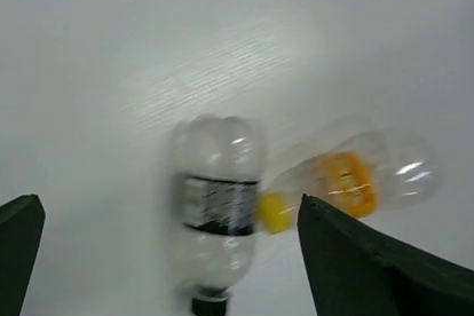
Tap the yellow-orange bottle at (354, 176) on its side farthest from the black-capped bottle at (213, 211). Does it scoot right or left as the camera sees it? left
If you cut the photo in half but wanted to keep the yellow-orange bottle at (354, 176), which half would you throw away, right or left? left
